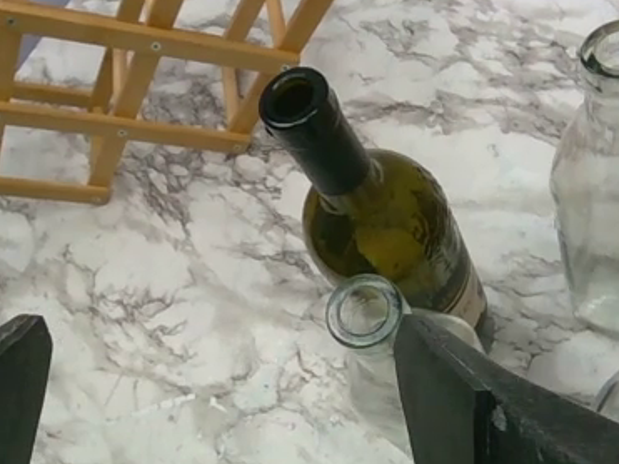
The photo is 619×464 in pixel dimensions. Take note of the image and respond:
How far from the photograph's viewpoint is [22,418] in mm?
126

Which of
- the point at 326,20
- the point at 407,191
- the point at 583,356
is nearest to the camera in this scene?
the point at 407,191

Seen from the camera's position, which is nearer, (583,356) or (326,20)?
(583,356)

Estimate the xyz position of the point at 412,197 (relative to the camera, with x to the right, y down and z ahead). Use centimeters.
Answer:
(4.8, -1.6, 34.8)

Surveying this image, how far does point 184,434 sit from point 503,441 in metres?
0.504

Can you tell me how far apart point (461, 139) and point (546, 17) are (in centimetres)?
13.0

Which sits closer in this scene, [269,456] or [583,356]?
[583,356]

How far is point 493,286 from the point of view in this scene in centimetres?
52.9

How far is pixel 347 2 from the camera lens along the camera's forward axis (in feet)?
2.315

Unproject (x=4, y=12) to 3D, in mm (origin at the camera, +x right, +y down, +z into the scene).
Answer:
(-212, -152, 486)

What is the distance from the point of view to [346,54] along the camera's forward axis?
67.5 cm

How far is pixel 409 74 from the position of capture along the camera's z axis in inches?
25.21

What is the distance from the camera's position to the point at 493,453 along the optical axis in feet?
0.308

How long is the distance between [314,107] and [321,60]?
1.390 ft

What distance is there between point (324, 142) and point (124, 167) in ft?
1.525

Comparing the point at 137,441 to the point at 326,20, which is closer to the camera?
the point at 137,441

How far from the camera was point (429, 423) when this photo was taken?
0.125 meters

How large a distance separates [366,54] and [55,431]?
0.432 m

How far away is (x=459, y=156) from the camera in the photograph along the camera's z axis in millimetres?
586

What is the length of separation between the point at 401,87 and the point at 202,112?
0.649 ft

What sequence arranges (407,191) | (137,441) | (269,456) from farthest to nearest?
(137,441), (269,456), (407,191)

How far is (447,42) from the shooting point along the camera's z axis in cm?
64.1

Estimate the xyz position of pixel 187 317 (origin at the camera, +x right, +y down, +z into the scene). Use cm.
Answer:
(-10.4, 7.3, 60.8)
